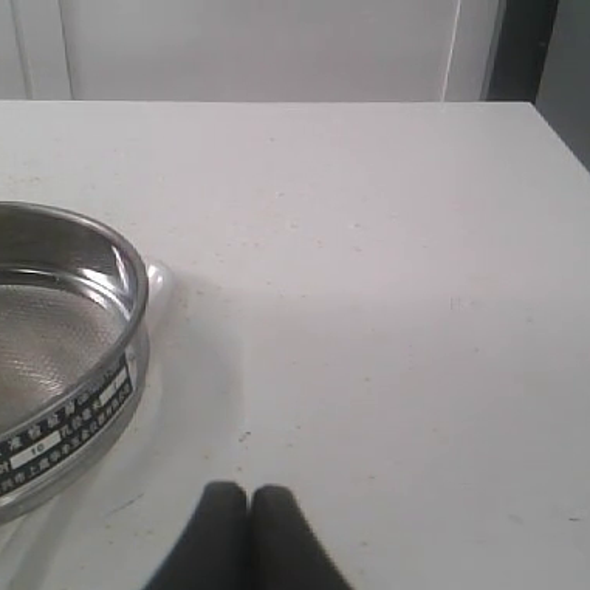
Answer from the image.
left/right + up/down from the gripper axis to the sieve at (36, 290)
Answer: Left by 4.6 in; down by 2.1 in.
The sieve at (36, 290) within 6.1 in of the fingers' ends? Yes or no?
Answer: No.
